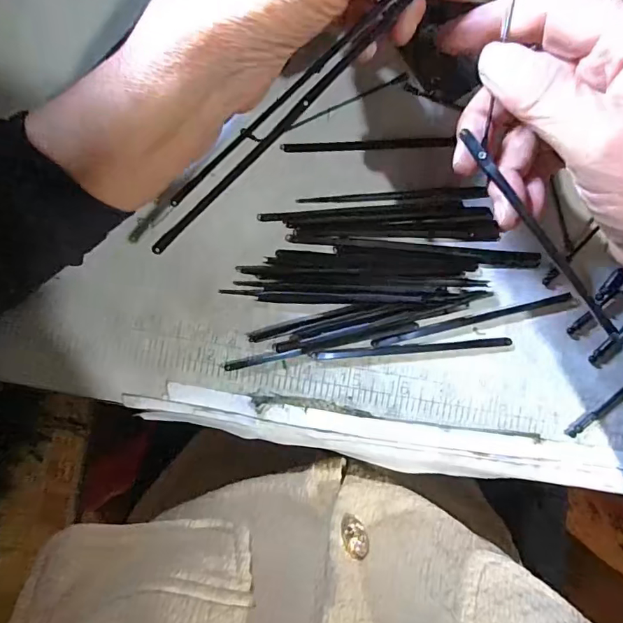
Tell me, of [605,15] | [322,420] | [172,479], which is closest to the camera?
[605,15]

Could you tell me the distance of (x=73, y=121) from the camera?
0.554ft

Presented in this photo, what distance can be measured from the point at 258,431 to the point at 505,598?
0.426 ft

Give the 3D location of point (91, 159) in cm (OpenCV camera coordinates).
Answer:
(-7.9, -5.5, 17.3)

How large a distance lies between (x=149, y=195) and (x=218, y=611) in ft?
0.552

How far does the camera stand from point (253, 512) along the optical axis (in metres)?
0.248

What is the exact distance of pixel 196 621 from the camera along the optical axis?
0.183 meters

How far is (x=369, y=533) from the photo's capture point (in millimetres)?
240

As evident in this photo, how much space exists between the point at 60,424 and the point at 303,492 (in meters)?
0.338

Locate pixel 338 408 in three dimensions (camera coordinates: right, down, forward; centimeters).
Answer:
(1.4, 5.0, 25.1)

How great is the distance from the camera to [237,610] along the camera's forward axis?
7.77 inches

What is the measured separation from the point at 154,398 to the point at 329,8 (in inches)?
7.60

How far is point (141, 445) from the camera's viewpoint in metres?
0.536

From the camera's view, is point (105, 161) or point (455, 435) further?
point (455, 435)

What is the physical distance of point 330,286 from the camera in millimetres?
248

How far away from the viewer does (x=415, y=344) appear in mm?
251

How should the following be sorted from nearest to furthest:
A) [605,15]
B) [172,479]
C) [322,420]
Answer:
1. [605,15]
2. [322,420]
3. [172,479]

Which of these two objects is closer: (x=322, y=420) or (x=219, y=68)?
(x=219, y=68)

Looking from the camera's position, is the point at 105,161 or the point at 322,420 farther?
the point at 322,420

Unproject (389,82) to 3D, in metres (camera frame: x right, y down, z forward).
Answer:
(0.039, -0.116, 0.248)

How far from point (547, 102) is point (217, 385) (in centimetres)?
18.9

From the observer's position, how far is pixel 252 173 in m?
0.247

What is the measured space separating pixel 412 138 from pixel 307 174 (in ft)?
0.186
